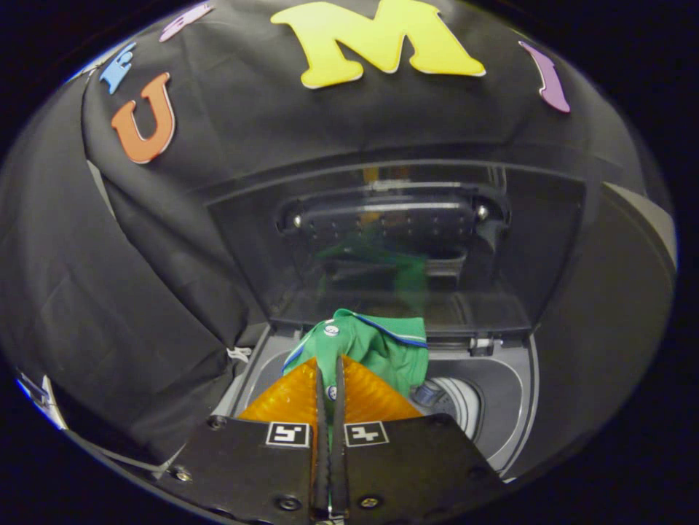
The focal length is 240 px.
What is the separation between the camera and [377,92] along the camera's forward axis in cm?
32.0

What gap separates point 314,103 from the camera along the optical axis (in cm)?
34.8

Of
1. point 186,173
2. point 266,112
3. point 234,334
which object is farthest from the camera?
point 234,334

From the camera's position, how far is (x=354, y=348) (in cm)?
14.8

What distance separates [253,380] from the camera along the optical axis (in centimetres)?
25.6

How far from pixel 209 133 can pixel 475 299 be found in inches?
24.73

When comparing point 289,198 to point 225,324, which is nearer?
point 289,198

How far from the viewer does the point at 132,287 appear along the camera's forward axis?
54.5 centimetres

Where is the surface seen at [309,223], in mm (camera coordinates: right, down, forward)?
(-34, -38, 197)

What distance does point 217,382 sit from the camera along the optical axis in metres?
0.677

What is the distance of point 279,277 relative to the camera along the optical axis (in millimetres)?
255

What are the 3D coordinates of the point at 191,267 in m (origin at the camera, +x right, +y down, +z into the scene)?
(-0.579, 0.021, 0.721)

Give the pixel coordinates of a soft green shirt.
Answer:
(381, 346)

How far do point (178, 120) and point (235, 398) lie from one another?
690mm

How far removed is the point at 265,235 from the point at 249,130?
370 mm

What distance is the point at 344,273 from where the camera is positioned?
0.232 m

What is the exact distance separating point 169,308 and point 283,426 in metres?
0.904

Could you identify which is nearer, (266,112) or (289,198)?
(289,198)
